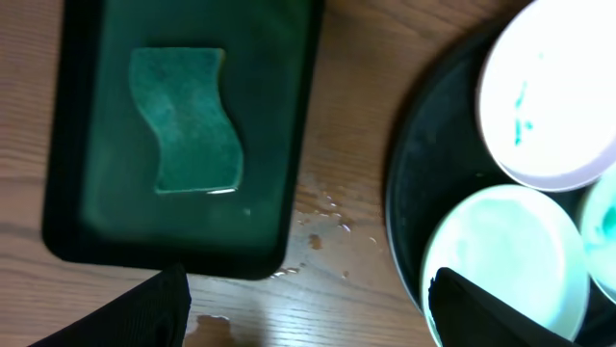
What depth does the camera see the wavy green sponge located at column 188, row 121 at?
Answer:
Close to 251mm.
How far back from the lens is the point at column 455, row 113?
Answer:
305mm, roughly.
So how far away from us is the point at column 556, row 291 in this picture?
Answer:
322mm, roughly.
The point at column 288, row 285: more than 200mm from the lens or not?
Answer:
yes
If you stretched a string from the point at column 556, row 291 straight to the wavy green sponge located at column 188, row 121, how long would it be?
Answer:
Approximately 398mm.
